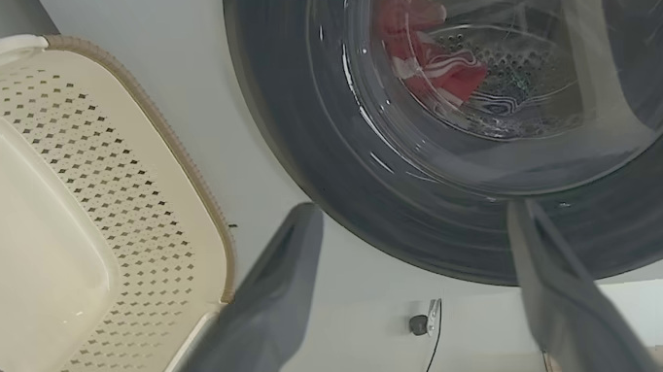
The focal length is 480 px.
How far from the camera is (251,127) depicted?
48.4 cm

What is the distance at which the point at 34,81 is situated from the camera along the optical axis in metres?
0.418

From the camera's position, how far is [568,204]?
42.4 cm

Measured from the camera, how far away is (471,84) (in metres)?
0.466

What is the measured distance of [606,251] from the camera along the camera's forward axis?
0.410 m

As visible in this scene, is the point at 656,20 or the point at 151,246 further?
the point at 151,246

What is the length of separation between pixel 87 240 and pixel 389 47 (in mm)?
346

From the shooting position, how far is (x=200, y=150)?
525mm

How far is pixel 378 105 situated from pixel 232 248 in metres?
0.197

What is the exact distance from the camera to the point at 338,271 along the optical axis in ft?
1.816

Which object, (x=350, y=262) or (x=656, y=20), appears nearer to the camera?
(x=656, y=20)

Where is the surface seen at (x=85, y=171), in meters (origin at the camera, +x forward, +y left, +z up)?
(0.481, 0.226, 0.015)

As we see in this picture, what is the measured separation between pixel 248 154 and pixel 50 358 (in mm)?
238

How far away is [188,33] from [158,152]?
111 millimetres

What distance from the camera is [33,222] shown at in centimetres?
46.1

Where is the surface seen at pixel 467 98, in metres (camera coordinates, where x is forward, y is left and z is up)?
(0.476, -0.140, 0.091)

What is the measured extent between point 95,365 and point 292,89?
0.274 metres

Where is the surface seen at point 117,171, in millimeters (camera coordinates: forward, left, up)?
(473, 195, 14)

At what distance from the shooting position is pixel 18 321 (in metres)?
0.442

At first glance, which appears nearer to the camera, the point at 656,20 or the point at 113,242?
the point at 656,20

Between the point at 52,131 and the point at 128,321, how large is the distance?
183 millimetres
